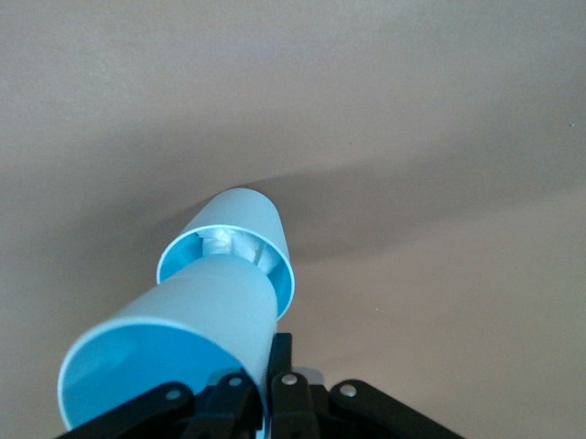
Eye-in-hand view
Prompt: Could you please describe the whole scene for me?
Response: Two light blue, cup-like objects lie close together on a plain greyish-beige surface, with the nearer one partly overlapping the other. Something white and shiny is visible inside the farther one. Black gripper parts with metal screws reach in from the bottom edge, and soft shadows fall across the surface.

Prompt: Which one is more distant from the lens: the bright blue cup at (174, 353) or the spot at pixel (292, 333)?
Response: It would be the spot at pixel (292, 333).

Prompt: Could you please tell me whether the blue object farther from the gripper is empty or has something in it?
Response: It has something white and shiny in it.

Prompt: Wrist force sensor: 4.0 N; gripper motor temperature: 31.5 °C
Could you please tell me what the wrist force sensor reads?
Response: 4.0 N

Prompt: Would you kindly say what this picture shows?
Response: It shows two light blue, cup-like objects on a plain greyish-beige surface, with a black gripper at the bottom edge.

Prompt: I'm wondering how far the point at (240, 238) is from the bright blue cup at (174, 353).
Response: I'd say 6.9 centimetres.

Prompt: Report the depth value at the point at (240, 238).
Response: Depth: 20.1 centimetres.

